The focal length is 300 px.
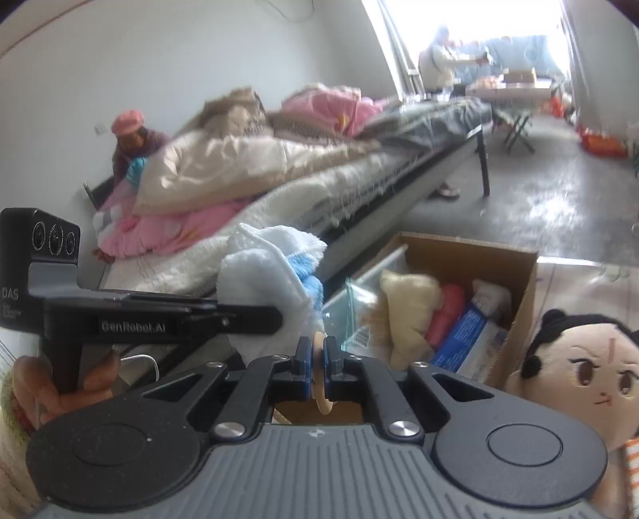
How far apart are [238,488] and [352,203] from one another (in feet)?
2.372

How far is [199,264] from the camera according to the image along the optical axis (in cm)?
56.4

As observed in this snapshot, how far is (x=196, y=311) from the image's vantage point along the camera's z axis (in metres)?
0.157

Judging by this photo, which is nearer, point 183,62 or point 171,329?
point 171,329

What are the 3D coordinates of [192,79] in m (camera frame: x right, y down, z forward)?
(-1.084, -1.647, 2.002)

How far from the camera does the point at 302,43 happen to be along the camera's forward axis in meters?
2.467

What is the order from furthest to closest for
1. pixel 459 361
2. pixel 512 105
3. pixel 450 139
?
pixel 512 105 > pixel 450 139 > pixel 459 361

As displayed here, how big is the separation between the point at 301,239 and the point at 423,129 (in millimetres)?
856

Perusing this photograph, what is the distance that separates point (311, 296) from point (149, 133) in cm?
173.3

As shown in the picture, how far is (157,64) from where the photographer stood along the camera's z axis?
1774mm

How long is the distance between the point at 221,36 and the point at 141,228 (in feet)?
7.728

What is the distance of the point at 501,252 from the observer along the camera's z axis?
31.3 centimetres

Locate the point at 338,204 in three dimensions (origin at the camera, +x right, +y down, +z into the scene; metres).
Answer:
(0.046, -0.161, 0.703)

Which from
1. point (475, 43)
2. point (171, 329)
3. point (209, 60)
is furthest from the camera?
point (475, 43)

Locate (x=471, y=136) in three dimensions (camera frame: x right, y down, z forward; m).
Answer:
(0.709, -0.630, 1.154)

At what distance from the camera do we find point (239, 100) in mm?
932

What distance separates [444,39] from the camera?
2406 mm

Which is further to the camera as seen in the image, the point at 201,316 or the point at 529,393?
the point at 529,393

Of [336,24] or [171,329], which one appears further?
[336,24]

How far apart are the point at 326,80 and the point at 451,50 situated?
5.191 ft

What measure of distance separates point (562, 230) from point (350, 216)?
998 mm

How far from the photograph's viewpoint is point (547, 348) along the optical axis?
0.662ft

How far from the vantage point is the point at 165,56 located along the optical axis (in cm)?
178.5
